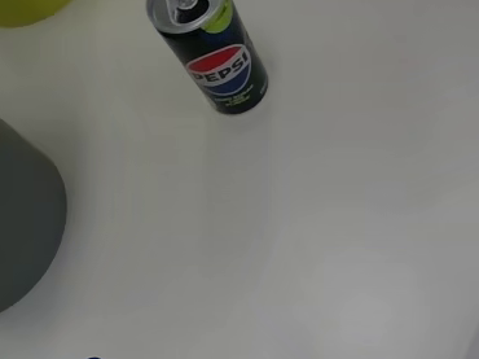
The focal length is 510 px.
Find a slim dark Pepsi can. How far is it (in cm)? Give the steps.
Location: (209, 39)
Edge pixels: (177, 56), (243, 23)
Apparent size = √((243 - 177)² + (56 - 23)²) = 74 px
Physical size ≈ 4.8 cm
Distance = focal length · physical size / apparent size = 510 · 4.8 / 74 = 33.1 cm
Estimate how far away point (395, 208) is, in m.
0.353
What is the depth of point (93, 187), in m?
0.409
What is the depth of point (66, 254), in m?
0.396
